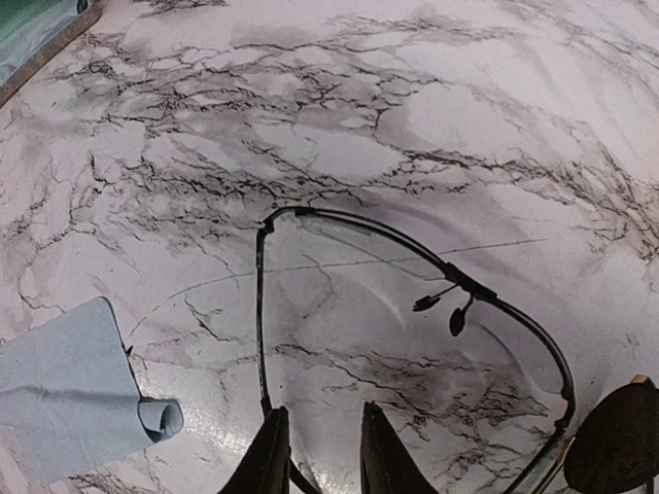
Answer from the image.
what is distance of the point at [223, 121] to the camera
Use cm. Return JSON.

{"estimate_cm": 17.7}

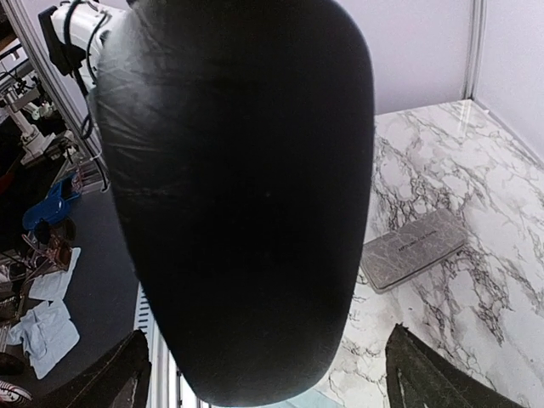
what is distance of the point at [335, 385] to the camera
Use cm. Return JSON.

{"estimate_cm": 29.7}

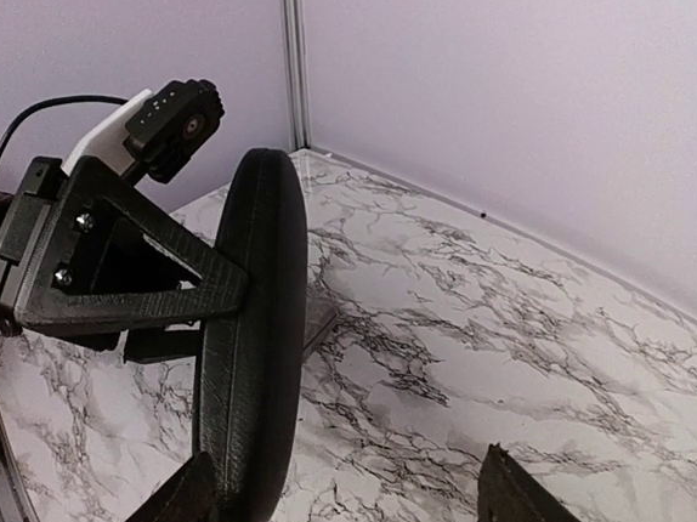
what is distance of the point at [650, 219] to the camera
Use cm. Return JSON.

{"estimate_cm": 47.7}

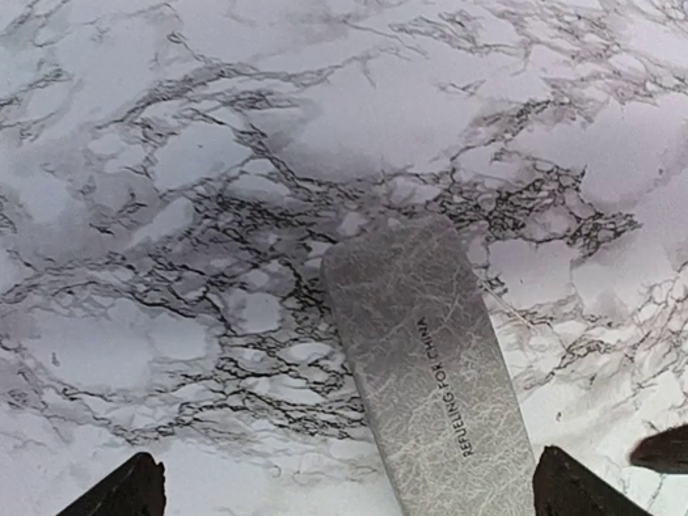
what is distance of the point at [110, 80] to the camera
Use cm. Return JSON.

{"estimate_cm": 24.8}

